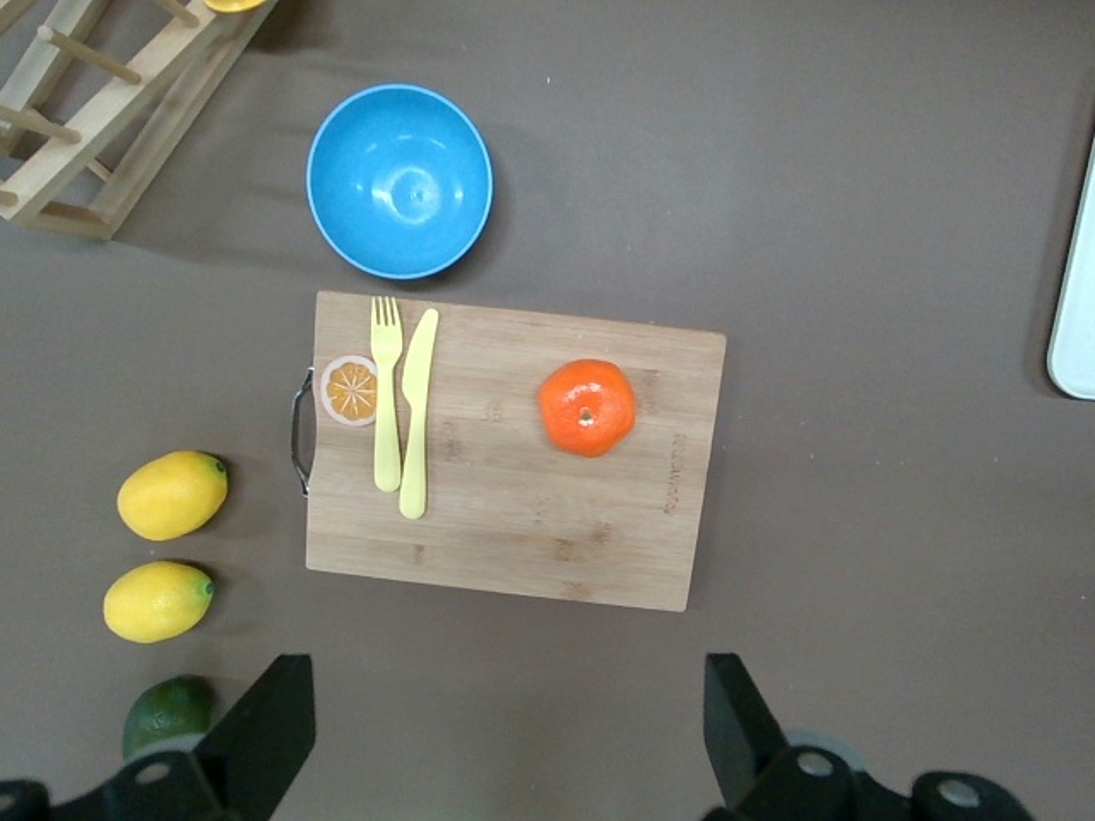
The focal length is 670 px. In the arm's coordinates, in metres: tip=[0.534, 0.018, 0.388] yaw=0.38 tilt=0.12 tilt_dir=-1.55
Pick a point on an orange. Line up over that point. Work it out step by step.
Orange: at (587, 401)
Where the gripper would land: (557, 413)
Gap right in the picture ~ 0.022 m
Gap up in the picture ~ 0.009 m
Picture right, in the arm's axes = (cos(yaw), sin(yaw)) = (cos(0.38), sin(0.38)) = (0.929, 0.371)
Picture up, in the arm's axes = (-sin(yaw), cos(yaw)) = (-0.371, 0.929)
Move = gap right * picture right + gap up * picture up = 0.022 * (0.929, 0.371) + 0.009 * (-0.371, 0.929) = (0.017, 0.017) m
Goal = tip + move = (0.534, 0.018) + (0.017, 0.017) = (0.551, 0.035) m
Distance to move = sqrt(0.017**2 + 0.017**2) = 0.024 m
Already lined up (within 0.02 m)? 0.024 >= 0.02, so no
